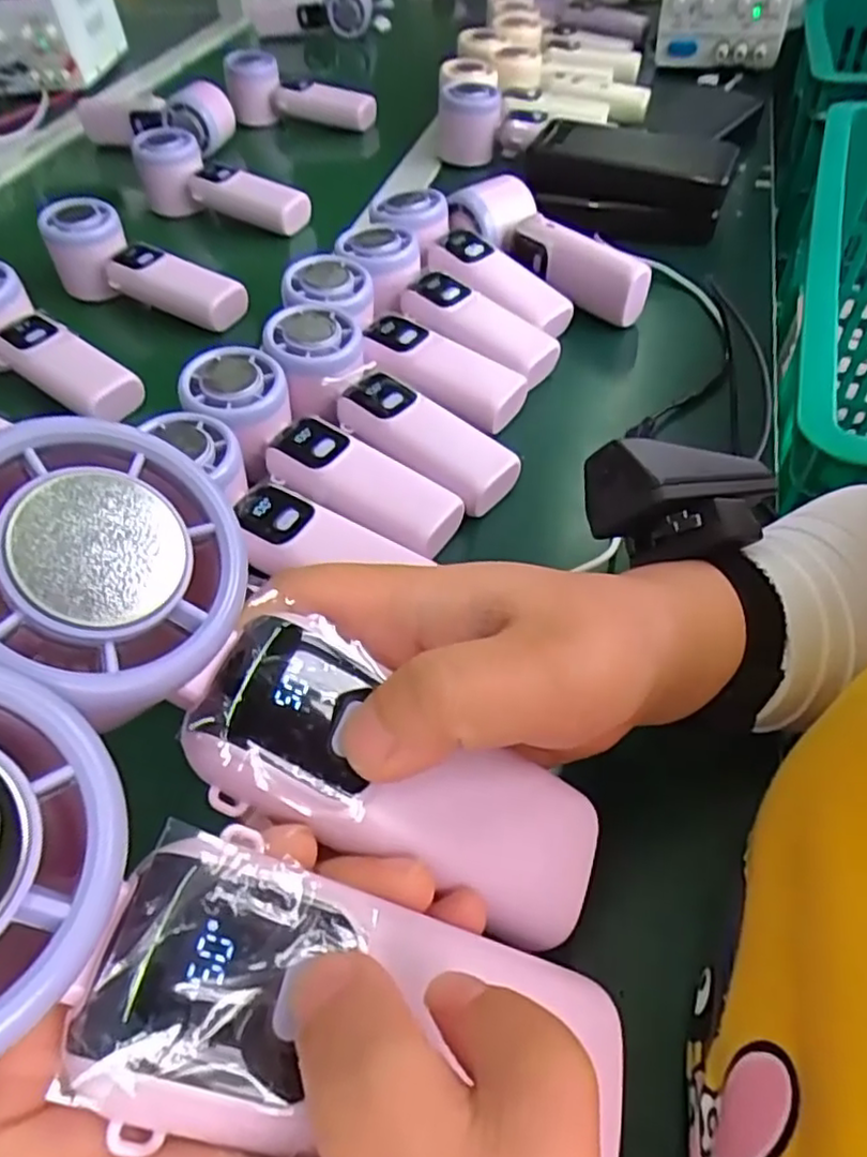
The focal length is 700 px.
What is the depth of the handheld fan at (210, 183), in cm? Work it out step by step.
Endpoints: (132, 142), (300, 231)
Physical size ≈ 17.1 cm
Apparent size = √((300 - 132)² + (231 - 142)²) = 190 px
Distance = focal length × physical size / apparent size = 700 × 17.1 / 190 = 63.0 cm
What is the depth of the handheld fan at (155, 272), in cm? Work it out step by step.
Endpoints: (38, 213), (228, 329)
Physical size ≈ 16.8 cm
Apparent size = √((228 - 38)² + (329 - 213)²) = 223 px
Distance = focal length × physical size / apparent size = 700 × 16.8 / 223 = 52.7 cm
